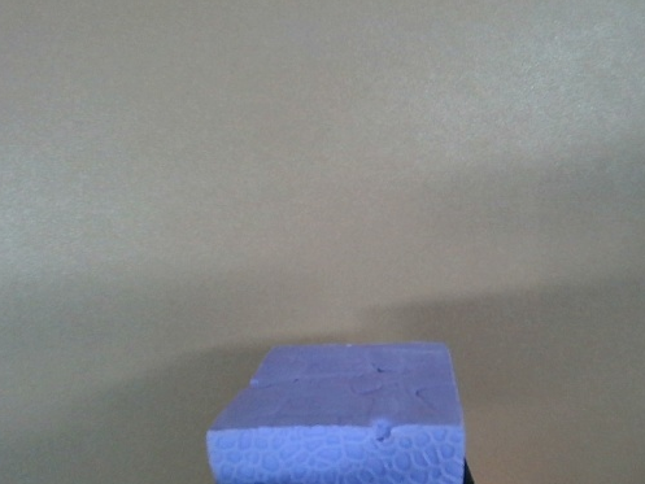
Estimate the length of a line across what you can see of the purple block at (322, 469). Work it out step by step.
True span ≈ 5.7 cm
Edge pixels: (213, 469), (462, 469)
Span in the image = 462 - 213 = 249 px
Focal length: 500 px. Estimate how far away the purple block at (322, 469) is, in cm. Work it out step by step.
Depth = focal length · true span / span in the image = 500 · 5.7 / 249 = 11.4 cm
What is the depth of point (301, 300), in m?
0.240
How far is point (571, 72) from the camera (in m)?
0.234
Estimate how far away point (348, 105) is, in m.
0.226
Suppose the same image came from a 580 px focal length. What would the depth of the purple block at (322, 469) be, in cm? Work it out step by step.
Depth = focal length · true span / span in the image = 580 · 5.7 / 249 = 13.3 cm
